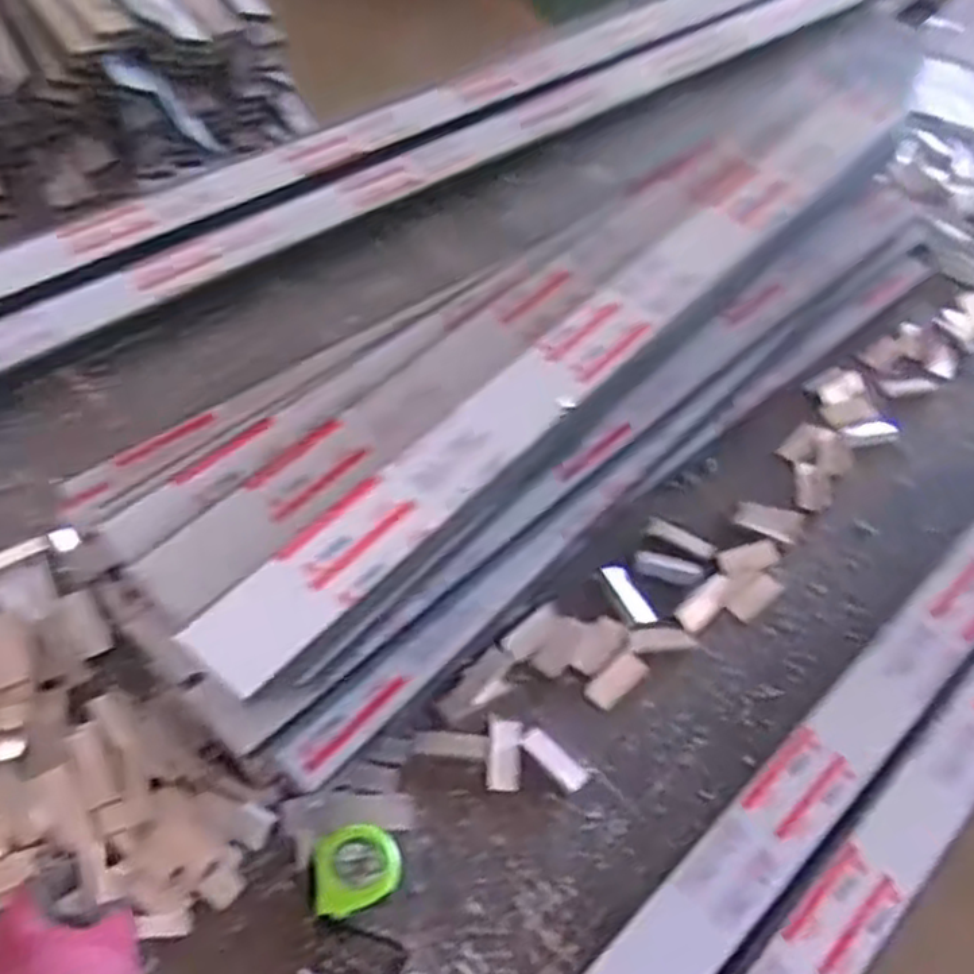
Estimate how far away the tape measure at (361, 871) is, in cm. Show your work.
Opposite edges: (352, 824), (352, 916)
True size ~ 7.5 cm
Size in pixels = 916 - 824 = 92 px
Focal length ~ 970 px
Depth = focal length * true size / size in pixels = 970 * 7.5 / 92 = 79.1 cm
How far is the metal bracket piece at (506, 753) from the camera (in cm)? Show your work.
Opposite edges: (506, 719), (501, 792)
True size ~ 6.7 cm
Size in pixels = sqrt((506 - 501)**2 + (792 - 719)**2) = 73 px
Depth = focal length * true size / size in pixels = 970 * 6.7 / 73 = 89.0 cm
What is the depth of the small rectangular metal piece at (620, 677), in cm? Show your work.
Opposite edges: (591, 703), (640, 657)
True size ~ 6.6 cm
Size in pixels = sqrt((640 - 591)**2 + (703 - 657)**2) = 67 px
Depth = focal length * true size / size in pixels = 970 * 6.6 / 67 = 95.6 cm
